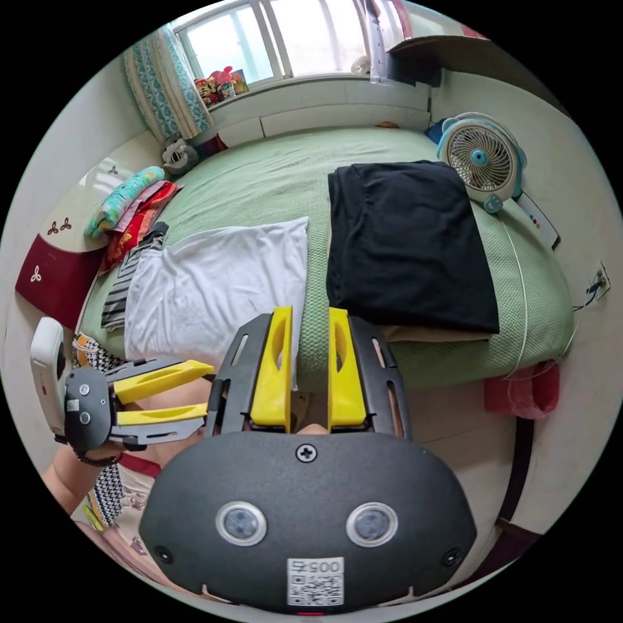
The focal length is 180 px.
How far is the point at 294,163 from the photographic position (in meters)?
0.63

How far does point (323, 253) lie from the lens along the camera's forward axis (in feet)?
1.19

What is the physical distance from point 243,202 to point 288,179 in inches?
7.01

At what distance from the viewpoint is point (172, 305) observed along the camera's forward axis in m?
0.39

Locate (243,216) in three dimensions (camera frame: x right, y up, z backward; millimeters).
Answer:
(-212, 304, -482)

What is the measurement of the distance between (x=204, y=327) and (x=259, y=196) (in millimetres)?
449

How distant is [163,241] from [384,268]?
76.5 cm

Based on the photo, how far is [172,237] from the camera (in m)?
0.53

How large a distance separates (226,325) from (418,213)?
40.0 centimetres

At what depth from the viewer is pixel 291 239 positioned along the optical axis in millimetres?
392

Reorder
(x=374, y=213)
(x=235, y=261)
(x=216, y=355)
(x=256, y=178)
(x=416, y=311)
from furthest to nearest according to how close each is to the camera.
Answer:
1. (x=256, y=178)
2. (x=235, y=261)
3. (x=216, y=355)
4. (x=374, y=213)
5. (x=416, y=311)

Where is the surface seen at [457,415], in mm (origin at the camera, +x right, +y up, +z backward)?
(634, -432, -574)

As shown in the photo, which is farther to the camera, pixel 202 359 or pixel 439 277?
pixel 202 359

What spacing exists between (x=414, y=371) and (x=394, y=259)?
0.630 feet

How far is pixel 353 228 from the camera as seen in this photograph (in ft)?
0.78

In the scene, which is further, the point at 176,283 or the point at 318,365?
the point at 176,283

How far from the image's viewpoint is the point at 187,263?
17.42 inches

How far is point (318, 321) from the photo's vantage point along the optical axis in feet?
1.00

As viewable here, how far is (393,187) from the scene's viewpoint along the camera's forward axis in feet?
0.83

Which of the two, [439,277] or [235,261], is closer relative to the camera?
[439,277]

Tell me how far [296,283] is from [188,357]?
0.29 metres

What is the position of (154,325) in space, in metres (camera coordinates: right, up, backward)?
(-0.438, -0.025, -0.390)

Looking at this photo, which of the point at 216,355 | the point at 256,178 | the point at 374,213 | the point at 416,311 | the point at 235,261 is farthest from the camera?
the point at 256,178
